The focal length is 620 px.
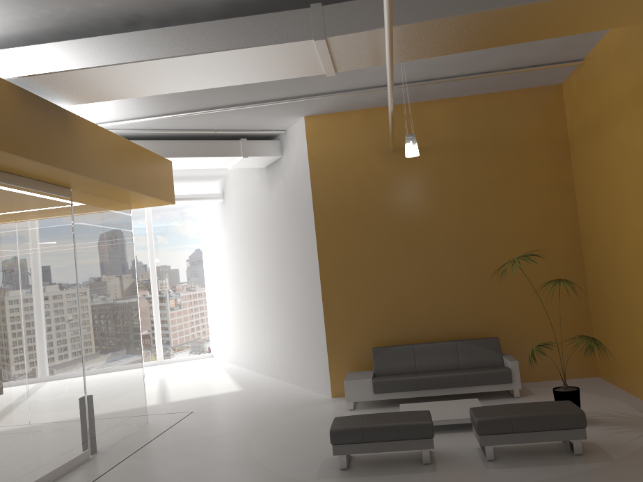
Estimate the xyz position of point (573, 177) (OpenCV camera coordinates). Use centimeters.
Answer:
(385, -97, 941)

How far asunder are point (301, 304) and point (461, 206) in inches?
125

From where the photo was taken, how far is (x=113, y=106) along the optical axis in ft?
27.8

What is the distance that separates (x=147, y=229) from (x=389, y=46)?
1276 centimetres

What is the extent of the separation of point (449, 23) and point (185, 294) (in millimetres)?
12897

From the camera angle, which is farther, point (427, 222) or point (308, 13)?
point (427, 222)

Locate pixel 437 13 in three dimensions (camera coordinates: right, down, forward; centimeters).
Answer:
(101, -199, 539)

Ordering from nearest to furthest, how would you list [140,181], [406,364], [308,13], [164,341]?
[308,13] → [140,181] → [406,364] → [164,341]

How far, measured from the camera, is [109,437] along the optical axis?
796 cm

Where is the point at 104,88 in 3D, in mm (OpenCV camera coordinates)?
(-2229, -1567, 6350)

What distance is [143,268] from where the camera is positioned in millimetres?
16579

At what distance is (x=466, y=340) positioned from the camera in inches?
360

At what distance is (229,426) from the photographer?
8.40m

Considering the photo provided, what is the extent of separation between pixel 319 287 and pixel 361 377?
1.71 metres

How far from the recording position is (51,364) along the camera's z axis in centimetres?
683

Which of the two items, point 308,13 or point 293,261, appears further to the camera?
point 293,261

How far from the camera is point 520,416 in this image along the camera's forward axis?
5807 mm

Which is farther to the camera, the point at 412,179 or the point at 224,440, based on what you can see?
the point at 412,179

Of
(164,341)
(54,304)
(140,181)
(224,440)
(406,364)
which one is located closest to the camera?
(54,304)

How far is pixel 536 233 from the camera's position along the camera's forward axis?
9442 mm

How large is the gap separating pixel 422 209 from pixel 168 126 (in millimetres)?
4219

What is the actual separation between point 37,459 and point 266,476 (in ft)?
7.93

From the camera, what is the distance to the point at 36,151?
607 centimetres
